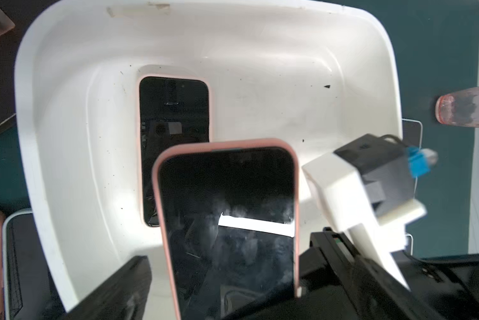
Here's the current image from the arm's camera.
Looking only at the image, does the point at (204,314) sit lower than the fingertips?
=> yes
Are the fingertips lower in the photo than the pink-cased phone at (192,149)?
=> yes
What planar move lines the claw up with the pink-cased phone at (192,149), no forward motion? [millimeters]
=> left 27 / up 44
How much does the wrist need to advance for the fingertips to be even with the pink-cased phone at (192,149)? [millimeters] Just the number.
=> 24
